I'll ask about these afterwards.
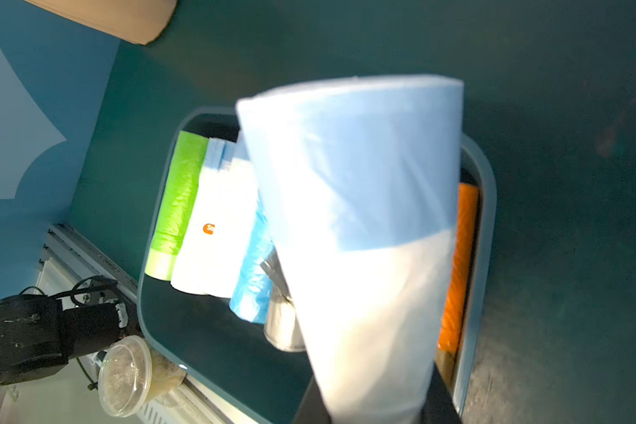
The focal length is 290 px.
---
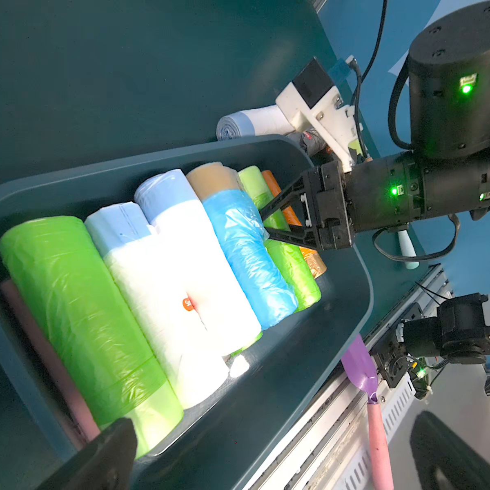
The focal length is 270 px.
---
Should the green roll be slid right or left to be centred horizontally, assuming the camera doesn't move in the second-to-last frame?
right
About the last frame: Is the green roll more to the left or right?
left
